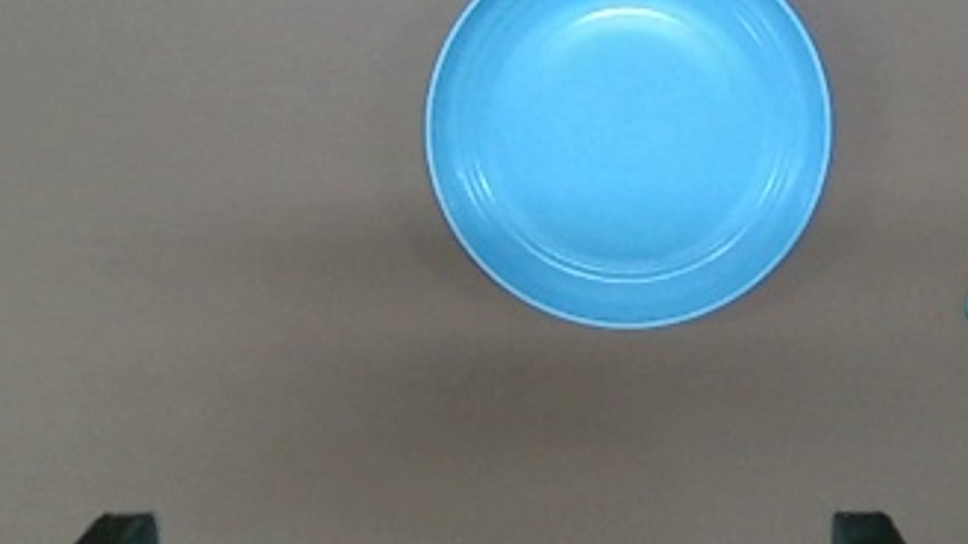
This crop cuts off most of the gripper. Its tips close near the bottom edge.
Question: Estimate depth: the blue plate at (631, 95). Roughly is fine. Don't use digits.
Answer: Fifty-seven centimetres

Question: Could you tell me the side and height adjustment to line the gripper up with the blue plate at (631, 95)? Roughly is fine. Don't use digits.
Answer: Four centimetres right, then three centimetres up

